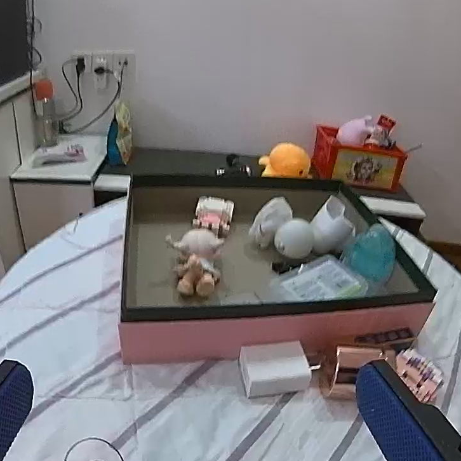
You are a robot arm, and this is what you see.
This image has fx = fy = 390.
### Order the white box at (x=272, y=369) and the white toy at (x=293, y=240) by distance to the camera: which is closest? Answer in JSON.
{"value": "white box"}

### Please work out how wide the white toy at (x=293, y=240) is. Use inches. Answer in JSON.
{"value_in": 1.7}

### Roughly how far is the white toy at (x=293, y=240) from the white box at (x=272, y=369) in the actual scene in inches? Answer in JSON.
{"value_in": 6.5}

